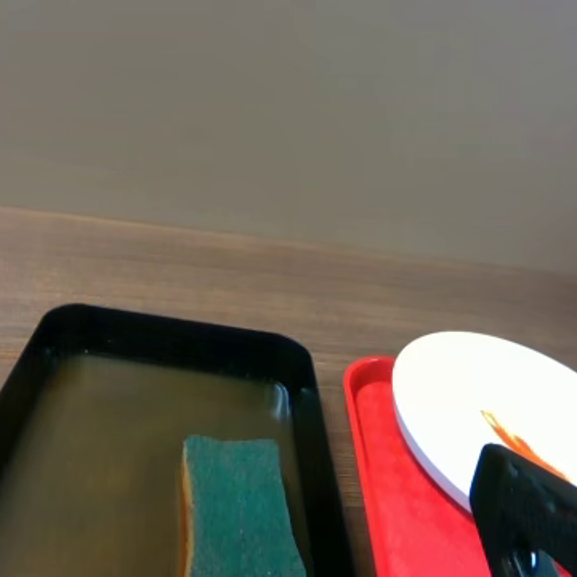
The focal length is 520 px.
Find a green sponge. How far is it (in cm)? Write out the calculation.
Pixel: (239, 542)
Endpoints: (183, 506), (286, 506)
Span in pixels = 286 - 183 = 103 px
Real span ≈ 5.1 cm
Depth = focal length × real span / span in pixels = 520 × 5.1 / 103 = 25.7 cm
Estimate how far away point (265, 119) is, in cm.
56.9
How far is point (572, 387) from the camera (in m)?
0.394
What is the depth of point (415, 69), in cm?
55.2
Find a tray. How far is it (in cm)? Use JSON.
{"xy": [425, 542], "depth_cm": 28.7}
